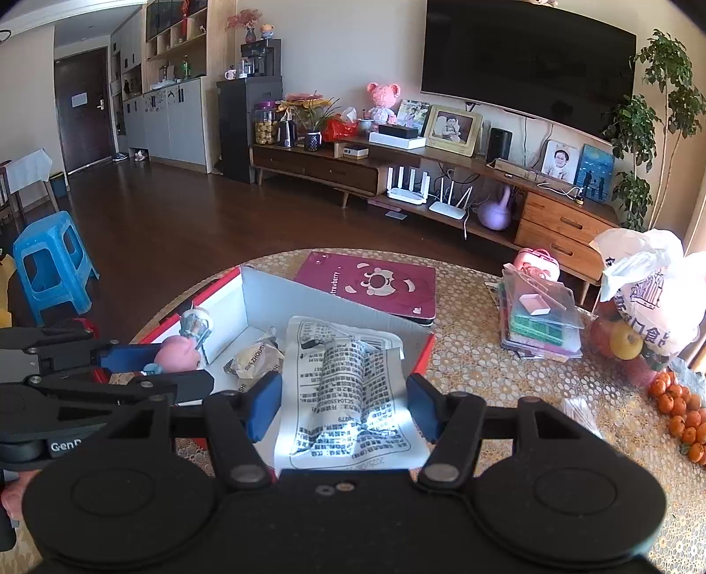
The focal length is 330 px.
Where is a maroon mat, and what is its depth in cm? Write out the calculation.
Location: (375, 283)
Opposite edges: (301, 264), (435, 296)
Size in the image = √((435 - 301)² + (296 - 264)²) = 138 px
Actual size ≈ 25.5 cm
Depth = focal length × actual size / size in the image = 330 × 25.5 / 138 = 61.0 cm
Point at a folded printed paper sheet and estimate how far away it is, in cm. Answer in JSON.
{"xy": [349, 389], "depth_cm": 13.6}
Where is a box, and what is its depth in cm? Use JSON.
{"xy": [230, 305], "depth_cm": 44.7}
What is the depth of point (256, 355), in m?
0.407
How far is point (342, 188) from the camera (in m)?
2.011
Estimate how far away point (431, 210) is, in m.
1.767
